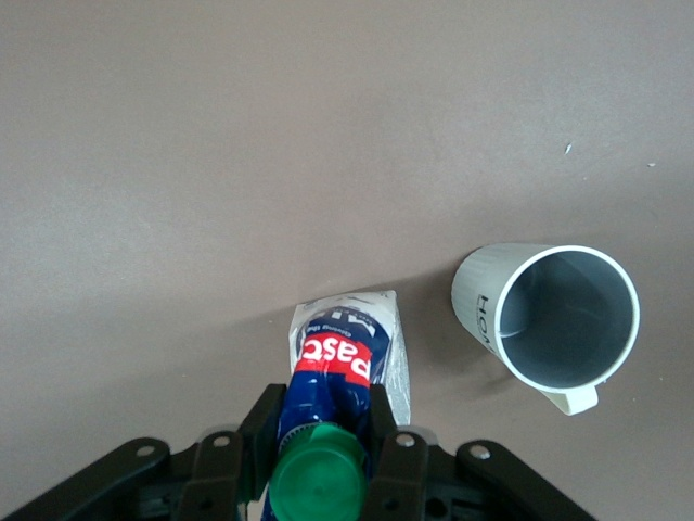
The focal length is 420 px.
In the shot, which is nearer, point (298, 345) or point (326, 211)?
point (298, 345)

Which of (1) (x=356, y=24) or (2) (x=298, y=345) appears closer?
(2) (x=298, y=345)

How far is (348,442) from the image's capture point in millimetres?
137

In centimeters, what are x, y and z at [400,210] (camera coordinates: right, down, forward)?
(3.8, -4.1, 31.6)

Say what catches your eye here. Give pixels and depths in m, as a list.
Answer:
- milk (345, 358): 0.168 m

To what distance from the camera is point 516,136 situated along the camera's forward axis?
0.314m

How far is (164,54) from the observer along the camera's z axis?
299 mm

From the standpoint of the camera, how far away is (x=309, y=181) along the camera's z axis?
12.25 inches

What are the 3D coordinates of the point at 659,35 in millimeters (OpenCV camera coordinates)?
(230, -171, 310)

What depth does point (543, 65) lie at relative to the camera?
309 millimetres

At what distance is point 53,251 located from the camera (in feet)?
1.015

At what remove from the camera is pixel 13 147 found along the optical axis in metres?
0.301

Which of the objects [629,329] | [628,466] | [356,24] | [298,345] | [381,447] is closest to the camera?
[381,447]

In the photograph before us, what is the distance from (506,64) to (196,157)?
9.39 inches

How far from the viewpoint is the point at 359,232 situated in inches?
12.45

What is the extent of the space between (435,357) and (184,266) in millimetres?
204

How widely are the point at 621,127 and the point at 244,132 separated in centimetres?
28.3

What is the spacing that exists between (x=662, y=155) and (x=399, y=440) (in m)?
0.330
